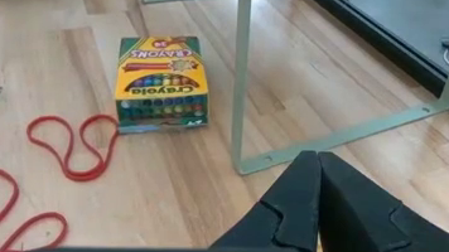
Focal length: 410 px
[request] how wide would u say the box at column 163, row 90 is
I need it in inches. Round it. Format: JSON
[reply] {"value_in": 3}
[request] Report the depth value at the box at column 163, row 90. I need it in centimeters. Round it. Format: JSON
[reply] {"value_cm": 33}
